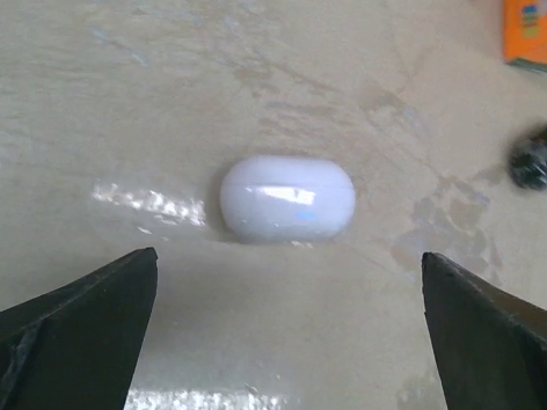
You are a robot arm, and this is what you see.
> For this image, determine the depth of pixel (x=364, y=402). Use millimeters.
240 millimeters
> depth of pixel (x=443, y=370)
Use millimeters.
120 millimeters
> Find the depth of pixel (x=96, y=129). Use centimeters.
19.1 centimeters
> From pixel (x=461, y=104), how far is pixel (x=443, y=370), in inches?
8.4 inches
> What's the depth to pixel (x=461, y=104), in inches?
11.2 inches
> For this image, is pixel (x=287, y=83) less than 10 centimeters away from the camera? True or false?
False
